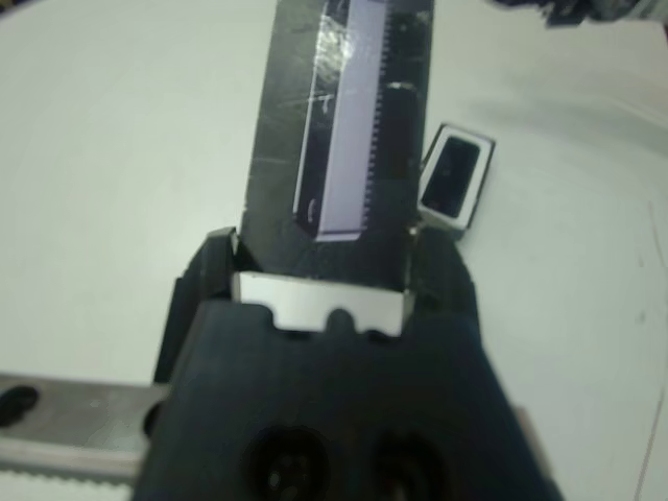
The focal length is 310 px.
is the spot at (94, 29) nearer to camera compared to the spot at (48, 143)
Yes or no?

No

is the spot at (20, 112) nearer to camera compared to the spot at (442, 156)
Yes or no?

No

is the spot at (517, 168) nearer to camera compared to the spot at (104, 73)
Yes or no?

Yes

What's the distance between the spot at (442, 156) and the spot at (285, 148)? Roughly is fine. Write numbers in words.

Twenty-two centimetres

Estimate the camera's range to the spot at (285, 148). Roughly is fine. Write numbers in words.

Eleven centimetres

